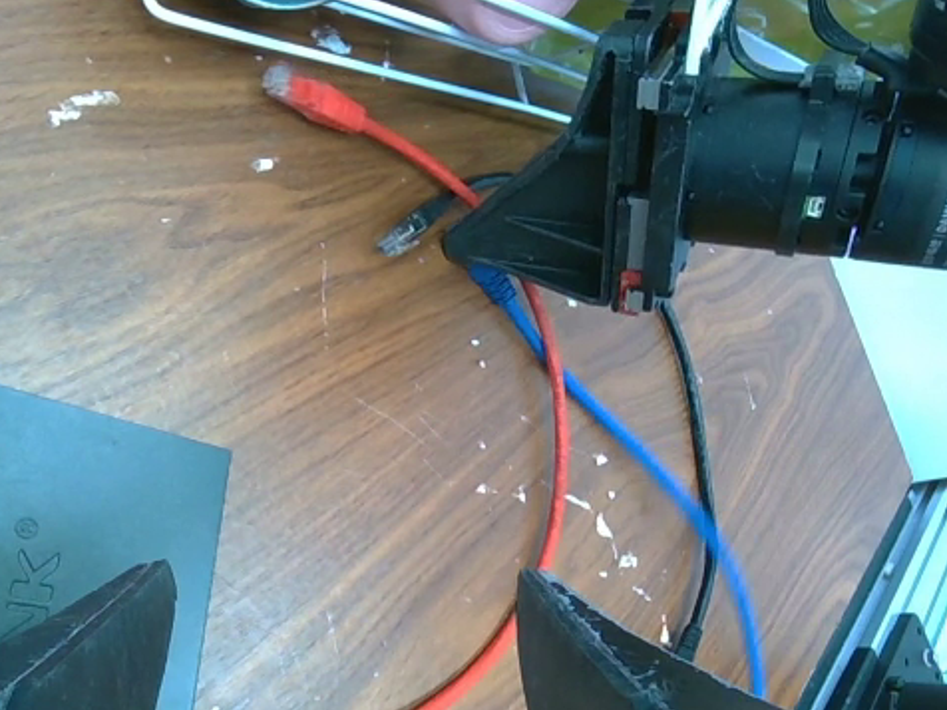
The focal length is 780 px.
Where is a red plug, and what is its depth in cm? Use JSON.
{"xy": [313, 98], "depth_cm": 30.3}
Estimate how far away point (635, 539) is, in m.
0.404
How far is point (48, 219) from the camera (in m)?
0.243
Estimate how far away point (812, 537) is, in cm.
53.3
